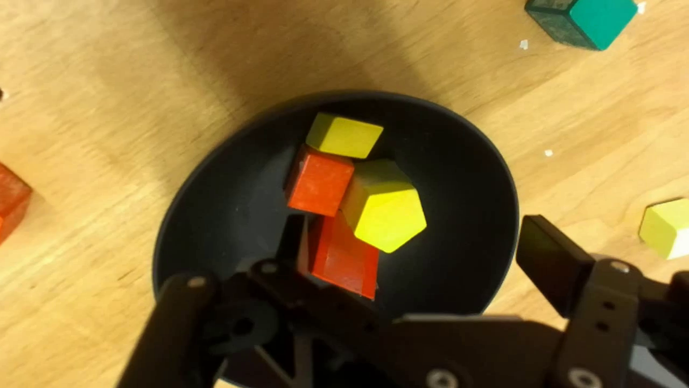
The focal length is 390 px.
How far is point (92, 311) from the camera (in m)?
0.24
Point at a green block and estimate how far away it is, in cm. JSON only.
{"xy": [584, 23], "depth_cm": 18.8}
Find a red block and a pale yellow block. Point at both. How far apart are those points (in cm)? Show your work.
Red block: at (321, 173), depth ≈ 19.6 cm
Pale yellow block: at (663, 232), depth ≈ 29.9 cm
Gap in the image plane ≈ 25.5 cm
Depth gap = 29.9 − 19.6 = 10.3 cm
Total distance = √(gap in the image plane² + depth gap²) = √(25.5² + 10.3²) = 27.5 cm
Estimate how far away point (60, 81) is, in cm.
17.8
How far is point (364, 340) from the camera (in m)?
0.08
